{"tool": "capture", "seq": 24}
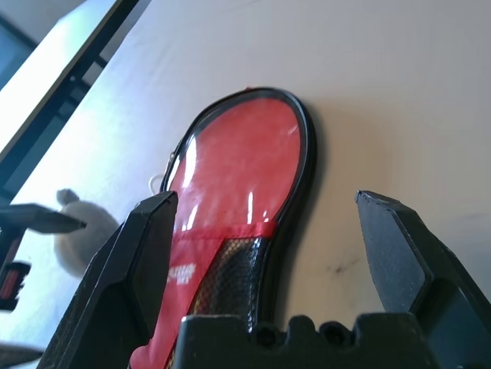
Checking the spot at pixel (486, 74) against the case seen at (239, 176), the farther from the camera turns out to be the case seen at (239, 176).
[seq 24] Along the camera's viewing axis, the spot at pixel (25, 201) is 25in out.
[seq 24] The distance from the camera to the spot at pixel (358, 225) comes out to 8in.
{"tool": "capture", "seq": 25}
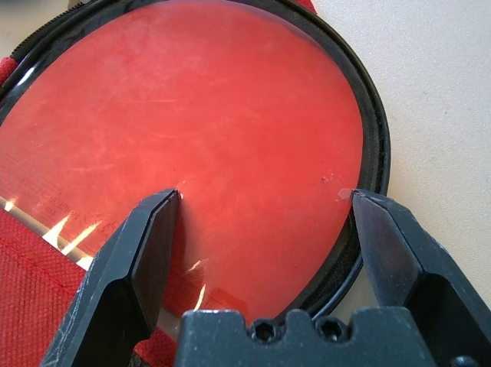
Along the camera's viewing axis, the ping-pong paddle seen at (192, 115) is 5in out.
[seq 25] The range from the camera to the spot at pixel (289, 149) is 5in.
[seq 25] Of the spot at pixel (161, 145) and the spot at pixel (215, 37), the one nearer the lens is the spot at pixel (161, 145).
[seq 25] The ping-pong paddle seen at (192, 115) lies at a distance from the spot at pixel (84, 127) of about 2in.
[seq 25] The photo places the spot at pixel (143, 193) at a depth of 5in.
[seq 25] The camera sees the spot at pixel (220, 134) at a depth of 5in.
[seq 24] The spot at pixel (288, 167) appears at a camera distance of 10in.
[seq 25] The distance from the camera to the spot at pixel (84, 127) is 5in.
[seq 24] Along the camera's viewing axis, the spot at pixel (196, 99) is 17in out.
